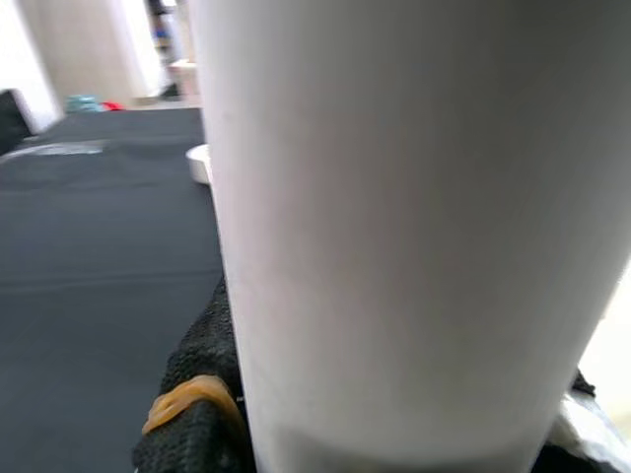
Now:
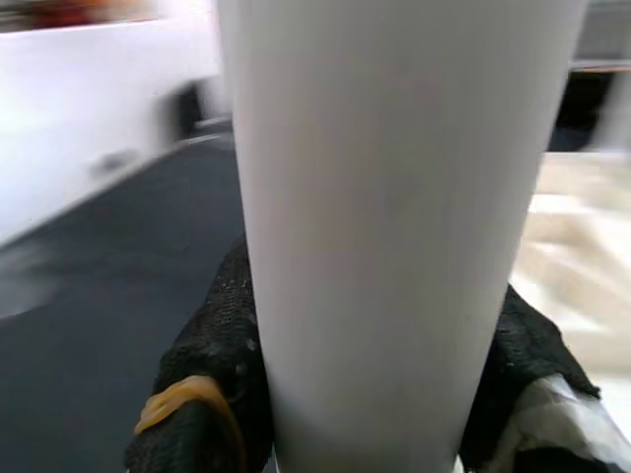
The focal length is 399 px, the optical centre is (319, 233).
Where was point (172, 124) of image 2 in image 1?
out of view
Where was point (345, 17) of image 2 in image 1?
out of view
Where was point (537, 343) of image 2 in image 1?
on the gripper
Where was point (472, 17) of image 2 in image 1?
out of view
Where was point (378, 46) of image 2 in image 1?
out of view
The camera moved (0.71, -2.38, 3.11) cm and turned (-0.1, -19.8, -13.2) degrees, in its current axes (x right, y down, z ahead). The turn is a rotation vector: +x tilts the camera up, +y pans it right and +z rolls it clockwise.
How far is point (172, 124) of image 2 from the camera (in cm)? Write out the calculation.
In image 1: out of view, so can't triangulate
Depth ≈ 71.9 cm
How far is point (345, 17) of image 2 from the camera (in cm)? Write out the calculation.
In image 1: out of view, so can't triangulate
Depth ≈ 4.0 cm
